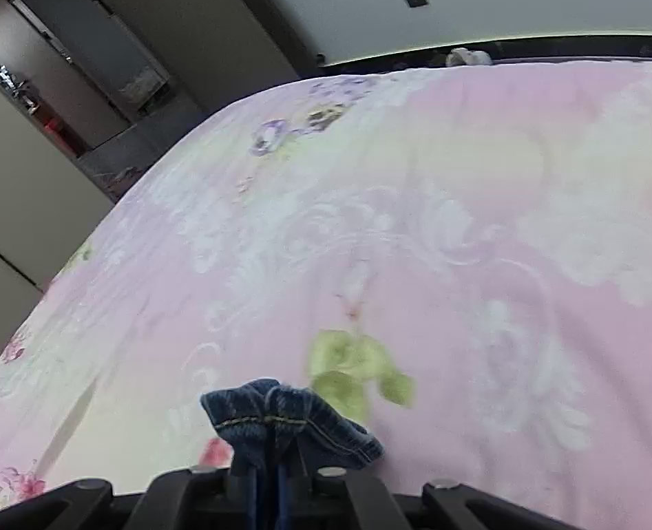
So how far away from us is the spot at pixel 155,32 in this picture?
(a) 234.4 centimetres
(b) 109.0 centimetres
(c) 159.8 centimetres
a
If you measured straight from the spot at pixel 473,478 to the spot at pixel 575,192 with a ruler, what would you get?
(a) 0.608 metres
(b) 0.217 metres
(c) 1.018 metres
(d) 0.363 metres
b
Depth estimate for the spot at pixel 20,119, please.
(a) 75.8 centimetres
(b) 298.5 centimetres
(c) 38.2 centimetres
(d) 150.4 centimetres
d
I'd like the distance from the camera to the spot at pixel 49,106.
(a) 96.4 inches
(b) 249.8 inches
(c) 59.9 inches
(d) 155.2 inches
d
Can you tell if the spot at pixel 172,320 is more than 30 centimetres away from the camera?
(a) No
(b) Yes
b
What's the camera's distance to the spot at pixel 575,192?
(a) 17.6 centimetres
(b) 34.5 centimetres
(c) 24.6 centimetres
b
